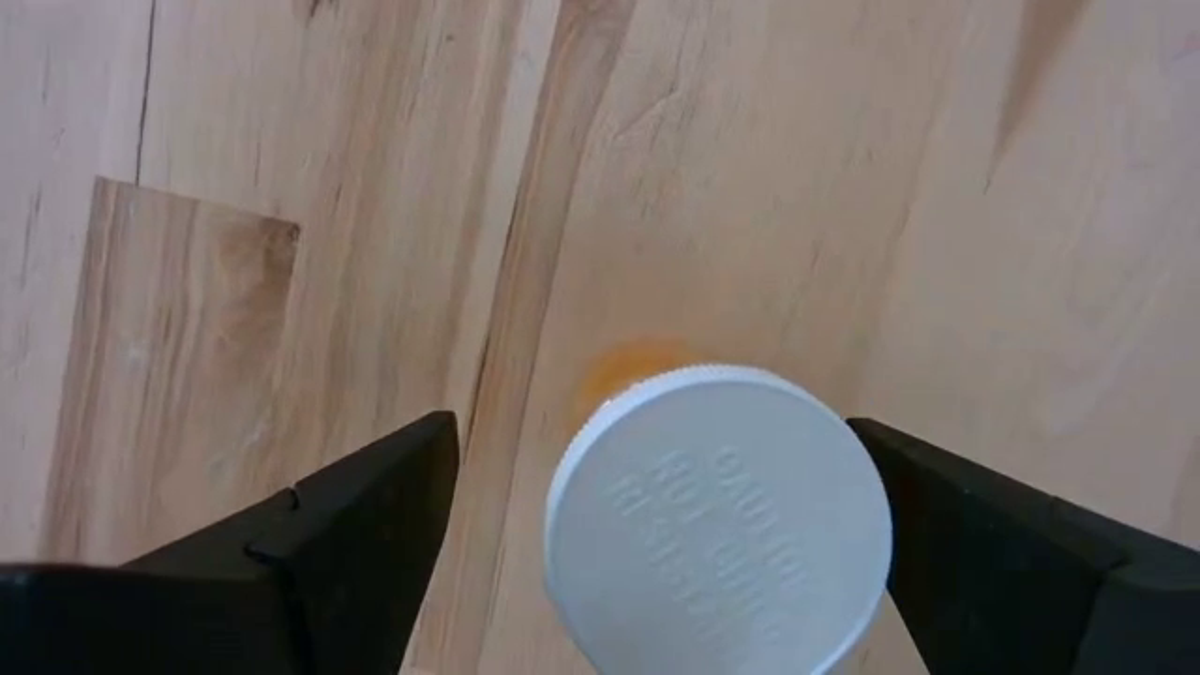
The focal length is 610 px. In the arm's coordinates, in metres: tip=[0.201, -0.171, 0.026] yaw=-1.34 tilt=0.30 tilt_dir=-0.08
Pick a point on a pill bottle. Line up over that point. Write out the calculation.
Pill bottle: at (717, 516)
Where the gripper would land: (660, 448)
Offset right in the picture ≈ 0.002 m
Offset up in the picture ≈ -0.001 m
Picture right, in the arm's axes = (cos(yaw), sin(yaw)) = (cos(-1.34), sin(-1.34)) = (0.229, -0.973)
Picture up, in the arm's axes = (-sin(yaw), cos(yaw)) = (0.973, 0.229)
Move = offset right * picture right + offset up * picture up = 0.002 * (0.229, -0.973) + (-0.001) * (0.973, 0.229) = (-0.001, -0.002) m
New position = tip + move = (0.201, -0.171) + (-0.001, -0.002) = (0.200, -0.173) m
Length of the move = sqrt((-0.001)^2 + (-0.002)^2) = 0.002 m
Lined up to begin with (within 0.02 m)? 0.002 < 0.02, so yes
